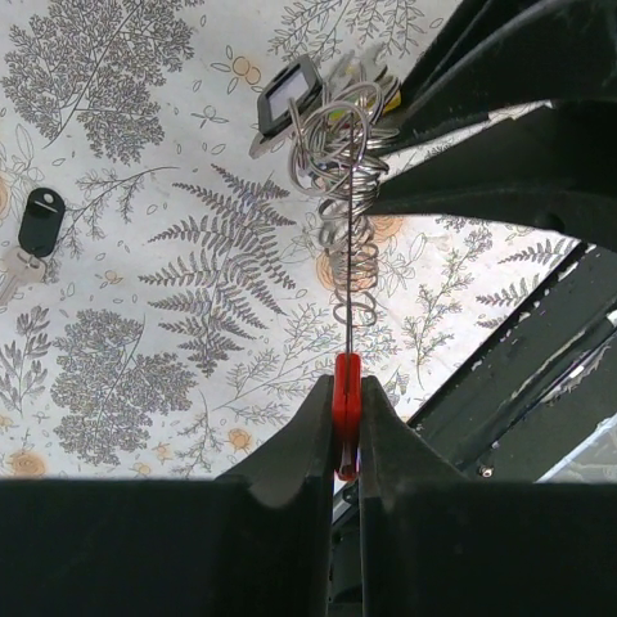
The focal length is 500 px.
Give me the range from the camera to the black-tagged key. A rough figure will do. Write numbers in words. Answer: Thirty-one centimetres.
Please work out how wide the black-tagged key is. A rough figure will do. Write numbers in words. Answer: Two centimetres.
